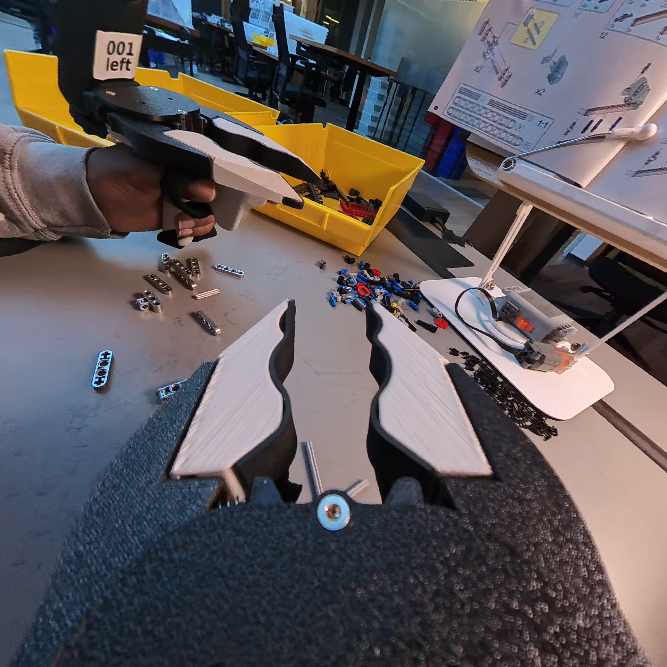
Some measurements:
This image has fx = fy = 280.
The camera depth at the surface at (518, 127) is 26 cm.
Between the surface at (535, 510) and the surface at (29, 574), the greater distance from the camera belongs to the surface at (29, 574).
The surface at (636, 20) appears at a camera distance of 21 cm.
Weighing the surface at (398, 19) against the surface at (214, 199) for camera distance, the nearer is the surface at (214, 199).
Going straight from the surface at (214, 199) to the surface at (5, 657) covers 26 cm.
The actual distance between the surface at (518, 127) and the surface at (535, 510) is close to 34 cm.
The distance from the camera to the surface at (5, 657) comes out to 11 cm.
